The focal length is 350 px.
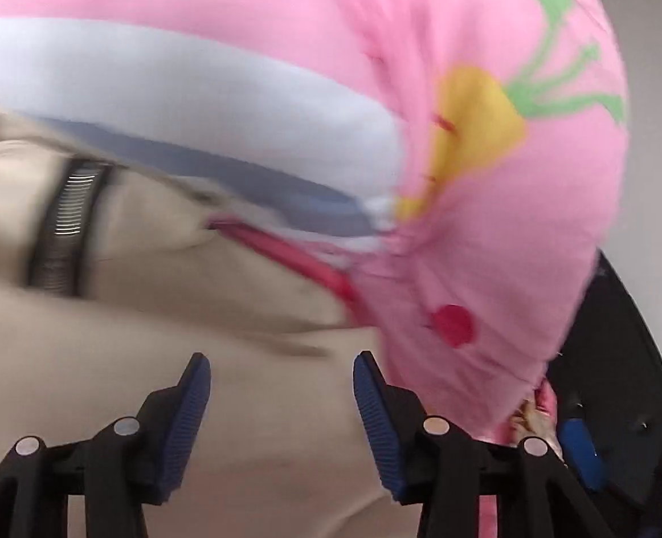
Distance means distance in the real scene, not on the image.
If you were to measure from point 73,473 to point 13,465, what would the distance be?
14 millimetres

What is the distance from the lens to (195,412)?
0.079 meters

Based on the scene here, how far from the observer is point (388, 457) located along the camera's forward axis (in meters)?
0.067

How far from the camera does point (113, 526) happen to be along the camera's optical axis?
0.035 m

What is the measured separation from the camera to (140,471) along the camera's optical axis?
50 mm

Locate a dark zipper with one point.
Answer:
(64, 225)

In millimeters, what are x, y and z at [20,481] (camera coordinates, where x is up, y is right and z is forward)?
(-40, -56, 36)

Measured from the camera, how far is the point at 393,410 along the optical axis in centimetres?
7.5

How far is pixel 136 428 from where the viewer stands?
5.8cm

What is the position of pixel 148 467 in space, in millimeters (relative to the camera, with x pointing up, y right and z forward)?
(-37, -33, 51)

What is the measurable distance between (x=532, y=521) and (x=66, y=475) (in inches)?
3.49

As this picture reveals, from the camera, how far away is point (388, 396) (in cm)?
8.0

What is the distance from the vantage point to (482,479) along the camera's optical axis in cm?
5.8
